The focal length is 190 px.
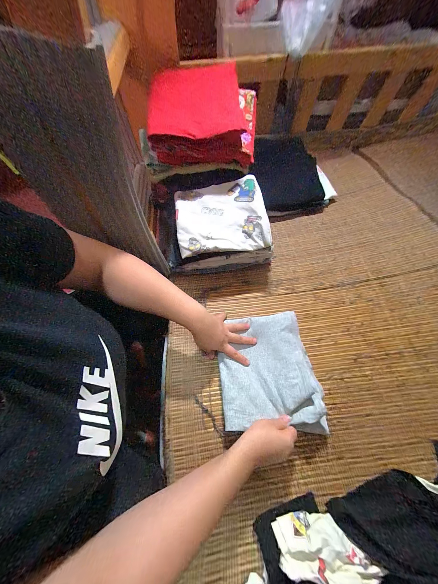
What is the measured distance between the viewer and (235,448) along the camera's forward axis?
30.0 centimetres

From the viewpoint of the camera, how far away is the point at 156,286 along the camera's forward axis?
32.9 cm

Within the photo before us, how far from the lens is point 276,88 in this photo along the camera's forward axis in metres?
0.667

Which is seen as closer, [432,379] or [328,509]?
[328,509]

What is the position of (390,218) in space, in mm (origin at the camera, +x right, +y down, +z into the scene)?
(512, -221, 564)

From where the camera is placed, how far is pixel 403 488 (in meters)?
0.332

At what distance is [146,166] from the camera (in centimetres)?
46.7

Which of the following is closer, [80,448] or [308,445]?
[80,448]

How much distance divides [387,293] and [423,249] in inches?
6.30

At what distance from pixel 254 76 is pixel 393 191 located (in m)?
0.562

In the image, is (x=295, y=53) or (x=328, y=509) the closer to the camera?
(x=328, y=509)

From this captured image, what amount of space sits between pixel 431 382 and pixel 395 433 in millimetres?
133

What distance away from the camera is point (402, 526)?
0.296 meters

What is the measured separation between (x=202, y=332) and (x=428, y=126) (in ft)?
3.794

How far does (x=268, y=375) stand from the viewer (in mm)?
397

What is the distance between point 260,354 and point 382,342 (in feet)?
0.938

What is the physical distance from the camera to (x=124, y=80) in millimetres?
474

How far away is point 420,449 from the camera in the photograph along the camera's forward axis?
36.1 centimetres

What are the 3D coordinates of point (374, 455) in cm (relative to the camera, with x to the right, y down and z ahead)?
(29.8, 31.3, 36.1)

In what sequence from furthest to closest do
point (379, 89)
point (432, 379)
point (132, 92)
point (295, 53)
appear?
point (379, 89), point (295, 53), point (132, 92), point (432, 379)

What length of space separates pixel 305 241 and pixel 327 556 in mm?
629

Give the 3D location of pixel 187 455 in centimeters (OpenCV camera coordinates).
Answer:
(-5.8, 30.2, 34.8)

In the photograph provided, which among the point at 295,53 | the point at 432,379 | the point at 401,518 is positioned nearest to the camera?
the point at 401,518
